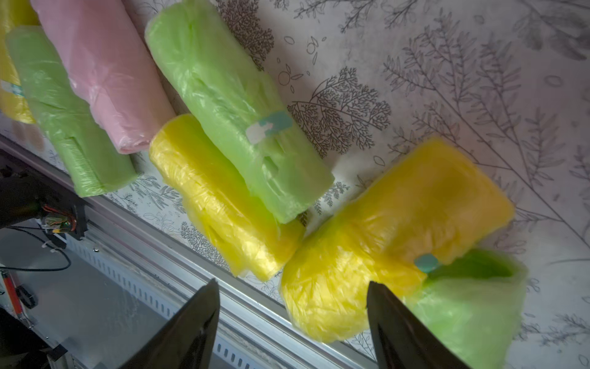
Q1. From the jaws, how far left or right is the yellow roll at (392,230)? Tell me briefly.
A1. Maybe 55mm right.

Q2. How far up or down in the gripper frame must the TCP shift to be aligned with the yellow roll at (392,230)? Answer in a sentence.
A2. Offset is 15mm up.

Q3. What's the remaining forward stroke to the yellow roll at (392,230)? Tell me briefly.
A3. Approx. 27mm.

